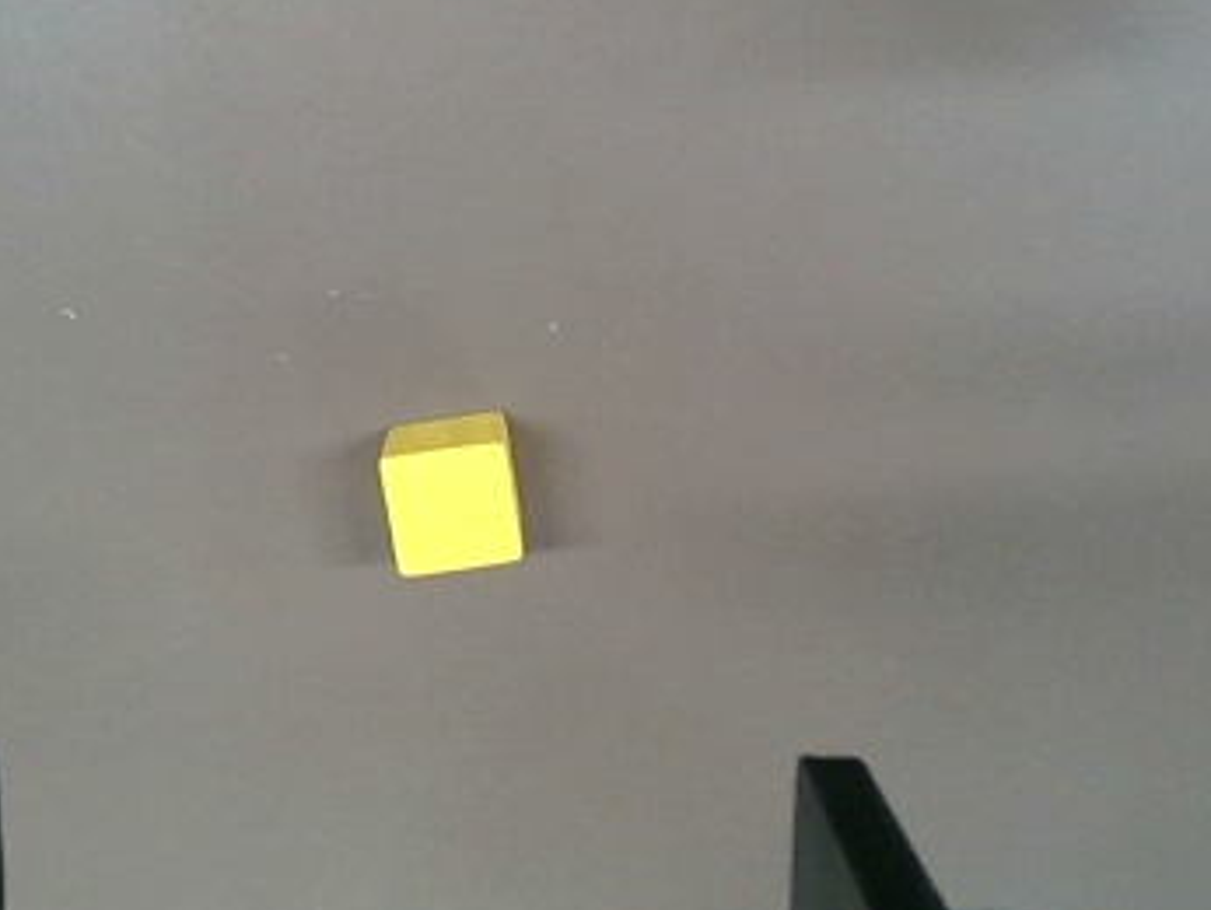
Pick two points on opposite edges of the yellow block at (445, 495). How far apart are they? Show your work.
Actual span ≈ 5.2 cm
Edge pixels: (385, 504), (516, 485)
Apparent span = sqrt((516 - 385)^2 + (504 - 485)^2) = 132 px
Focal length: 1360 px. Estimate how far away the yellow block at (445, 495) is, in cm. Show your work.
Depth = focal length * actual span / apparent span = 1360 * 5.2 / 132 = 53.6 cm
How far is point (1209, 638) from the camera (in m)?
0.583
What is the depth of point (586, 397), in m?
0.566
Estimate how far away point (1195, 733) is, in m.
0.590
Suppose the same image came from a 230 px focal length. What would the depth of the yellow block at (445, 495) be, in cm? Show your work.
Depth = focal length * actual span / apparent span = 230 * 5.2 / 132 = 9.1 cm
